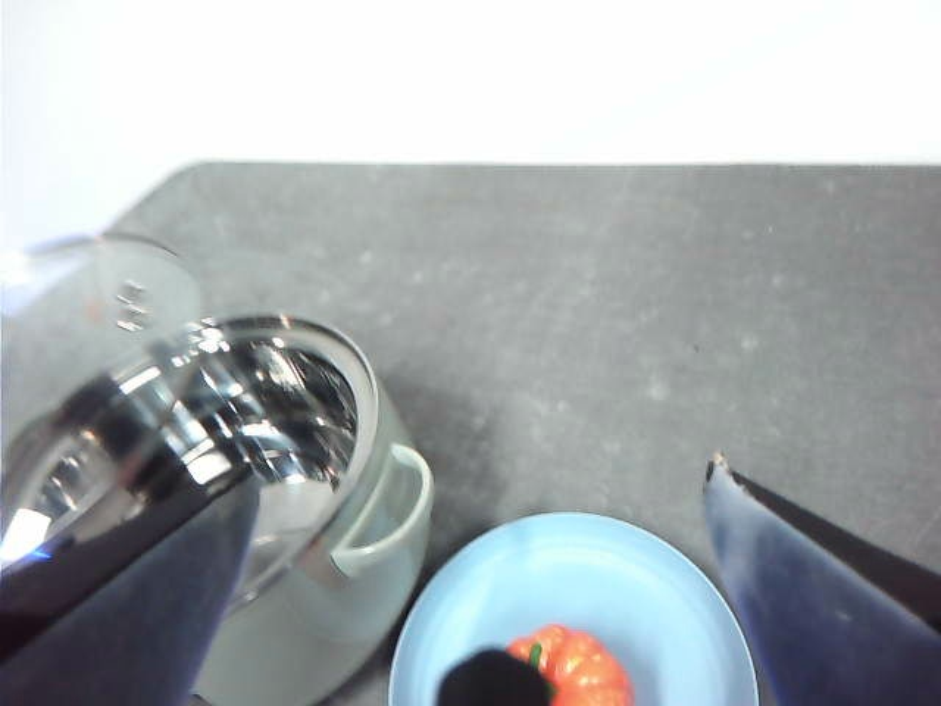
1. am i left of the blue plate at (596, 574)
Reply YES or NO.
YES
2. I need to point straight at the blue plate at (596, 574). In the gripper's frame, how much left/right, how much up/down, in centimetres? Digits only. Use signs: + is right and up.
[7.3, -21.3]
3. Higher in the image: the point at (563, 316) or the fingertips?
the point at (563, 316)
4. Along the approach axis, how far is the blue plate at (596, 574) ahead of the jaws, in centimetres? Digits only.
22.7
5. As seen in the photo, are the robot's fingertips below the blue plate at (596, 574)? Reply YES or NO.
NO
